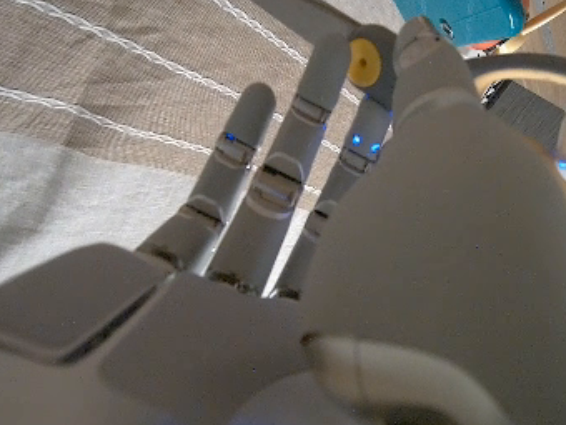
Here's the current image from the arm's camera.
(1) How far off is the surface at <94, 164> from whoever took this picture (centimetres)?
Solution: 60.6 cm
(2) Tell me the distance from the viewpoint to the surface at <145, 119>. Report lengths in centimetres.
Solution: 59.8 cm
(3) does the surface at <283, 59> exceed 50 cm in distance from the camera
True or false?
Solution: True
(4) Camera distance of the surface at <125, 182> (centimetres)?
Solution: 64.7 cm
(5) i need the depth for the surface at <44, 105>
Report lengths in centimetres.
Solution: 53.9 cm
